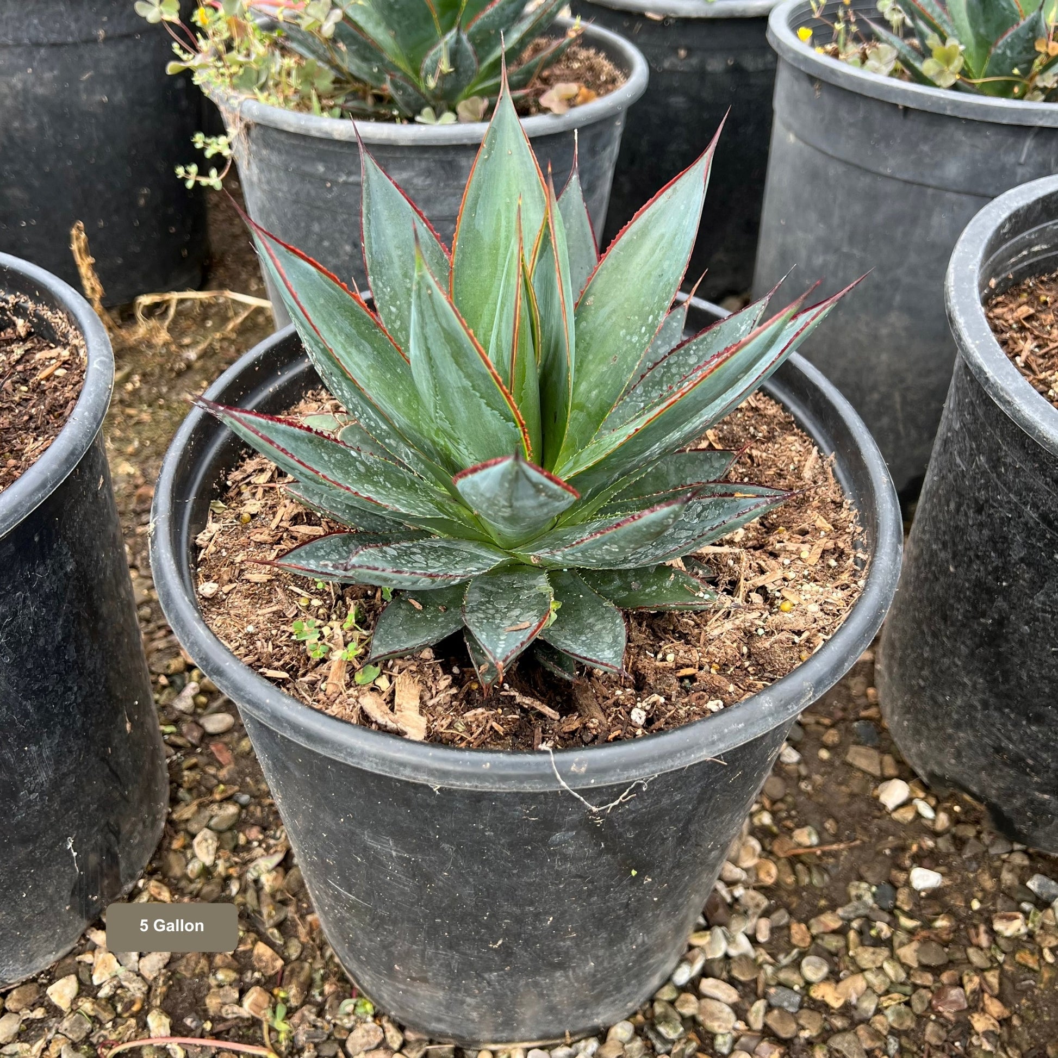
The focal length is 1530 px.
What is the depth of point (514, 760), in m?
0.535
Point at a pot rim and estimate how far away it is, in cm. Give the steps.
Pixel: (526, 764)
Opposite edges: (193, 653), (870, 642)
Span in the image = sqrt((870 - 193)^2 + (653 - 642)^2) = 677 px
Real span ≈ 24.4 cm
Distance = focal length * real span / span in the image = 1530 * 24.4 / 677 = 55.1 cm
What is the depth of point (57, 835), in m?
0.716
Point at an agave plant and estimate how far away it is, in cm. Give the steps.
Pixel: (518, 411)
Opposite edges: (487, 682), (508, 94)
Span in the image = sqrt((508 - 487)^2 + (682 - 94)^2) = 588 px
Real span ≈ 22.0 cm
Distance = focal length * real span / span in the image = 1530 * 22.0 / 588 = 57.2 cm
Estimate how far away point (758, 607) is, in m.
0.630
